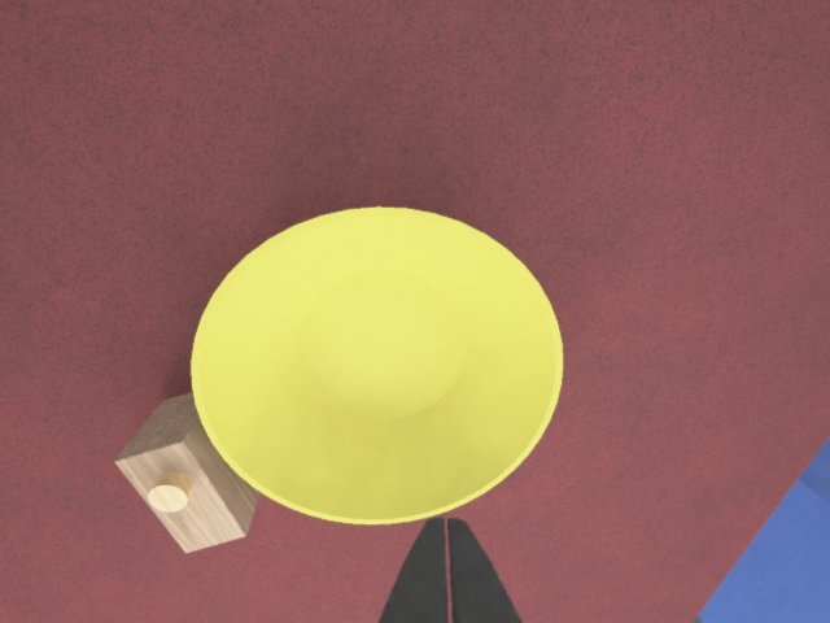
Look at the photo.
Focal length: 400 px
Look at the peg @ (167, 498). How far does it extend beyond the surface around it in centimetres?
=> 0.9 cm
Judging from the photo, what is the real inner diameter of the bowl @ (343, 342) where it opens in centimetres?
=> 17.6 cm
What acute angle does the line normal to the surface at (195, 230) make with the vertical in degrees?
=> 0°
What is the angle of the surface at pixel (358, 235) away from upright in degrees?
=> 39°
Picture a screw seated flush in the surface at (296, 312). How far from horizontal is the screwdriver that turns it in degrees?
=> 45°
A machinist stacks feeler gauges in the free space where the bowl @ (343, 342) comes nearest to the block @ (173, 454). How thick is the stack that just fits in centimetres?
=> 1.1 cm
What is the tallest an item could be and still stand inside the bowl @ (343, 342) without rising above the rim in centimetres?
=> 4.4 cm
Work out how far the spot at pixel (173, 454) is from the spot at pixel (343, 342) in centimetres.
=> 10.2 cm
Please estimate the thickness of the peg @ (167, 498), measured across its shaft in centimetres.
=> 1.8 cm
